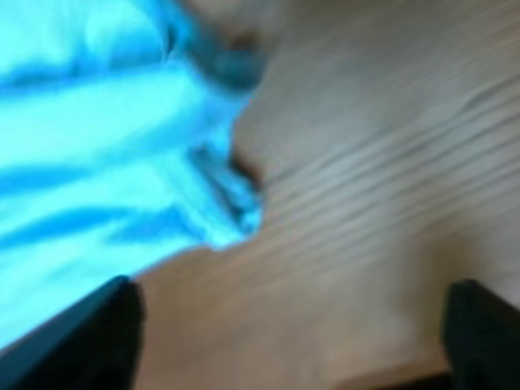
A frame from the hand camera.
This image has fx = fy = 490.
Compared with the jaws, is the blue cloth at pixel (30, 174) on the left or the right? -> To grasp the blue cloth at pixel (30, 174), the jaws have to slide left.
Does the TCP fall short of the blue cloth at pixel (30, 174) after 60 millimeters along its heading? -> Yep.
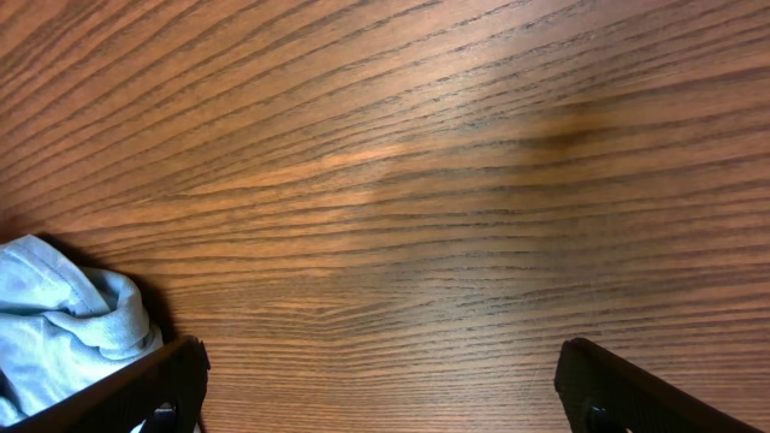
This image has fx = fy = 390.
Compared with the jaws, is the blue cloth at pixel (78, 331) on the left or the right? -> To grasp the blue cloth at pixel (78, 331), the jaws have to slide left.
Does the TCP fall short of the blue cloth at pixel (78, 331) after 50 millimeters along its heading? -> Yep.
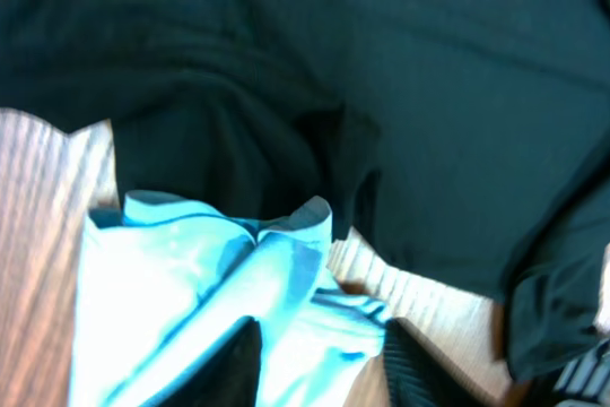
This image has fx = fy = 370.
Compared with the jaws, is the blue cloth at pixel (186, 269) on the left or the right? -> To grasp the blue cloth at pixel (186, 269), the jaws have to slide left.
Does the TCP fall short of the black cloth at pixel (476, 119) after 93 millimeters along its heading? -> Yep.
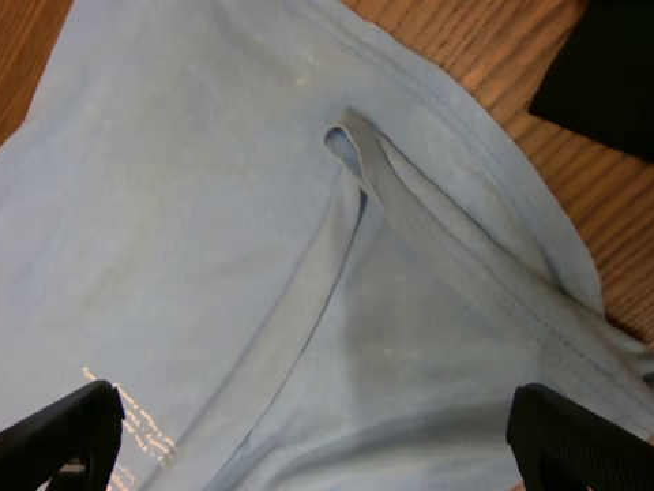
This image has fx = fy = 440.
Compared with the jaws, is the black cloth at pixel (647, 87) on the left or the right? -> To grasp the black cloth at pixel (647, 87), the jaws have to slide right.
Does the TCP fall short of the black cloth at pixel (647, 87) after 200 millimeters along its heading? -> Nope.
